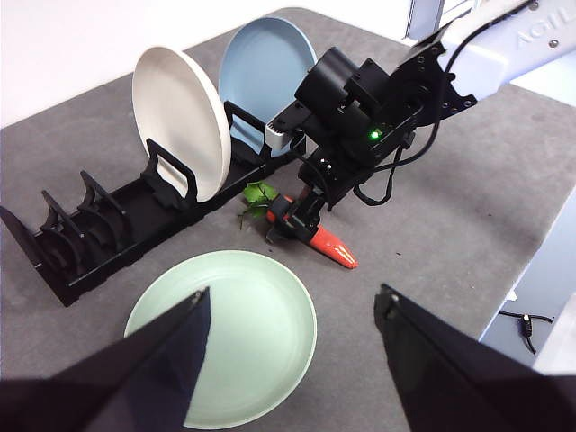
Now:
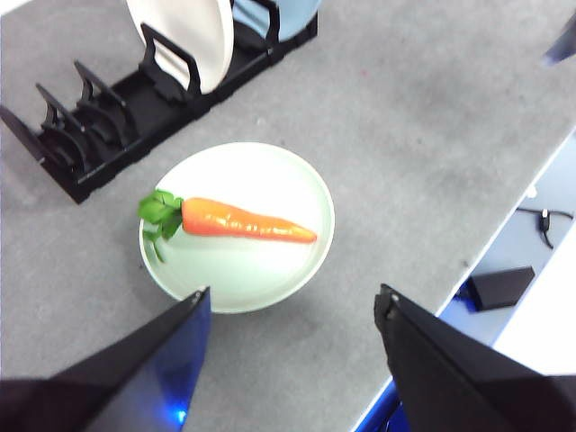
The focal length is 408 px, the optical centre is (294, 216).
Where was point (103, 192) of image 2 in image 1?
[92, 295]
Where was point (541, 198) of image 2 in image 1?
[521, 301]
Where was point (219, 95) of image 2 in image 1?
[213, 204]
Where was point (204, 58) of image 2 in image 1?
[203, 171]
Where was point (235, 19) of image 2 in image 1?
[233, 137]
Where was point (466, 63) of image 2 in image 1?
[439, 183]
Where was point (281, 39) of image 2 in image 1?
[273, 156]
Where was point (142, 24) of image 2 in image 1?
[148, 139]
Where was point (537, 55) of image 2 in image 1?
[502, 178]
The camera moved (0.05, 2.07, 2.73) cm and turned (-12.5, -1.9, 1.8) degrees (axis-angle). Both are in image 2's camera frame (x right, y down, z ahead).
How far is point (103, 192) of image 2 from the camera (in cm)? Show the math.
Same point in image 1: (92, 295)
Lens distortion: small
Without the rotation = (92, 295) rotated by (12.5, 1.9, -1.8) degrees = (113, 210)
Shift in y = 210 - 192 = 18 px
Pixels from centre = 210 - 216 = -6 px
Depth = (focal length * move down - pixels from centre * move ahead) / shift = (408 * 2.07 - (-6) * 2.73) / 18 = (844.56 - (-16.38)) / 18 = 860.94 / 18 = 47.8 cm
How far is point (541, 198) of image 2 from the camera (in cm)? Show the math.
Same point in image 1: (521, 301)
Lens distortion: small
Without the rotation = (521, 301) rotated by (12.5, 1.9, -1.8) degrees = (536, 204)
Shift in y = 204 - 198 = 6 px, too small to triangulate
Depth: about 131.0 cm
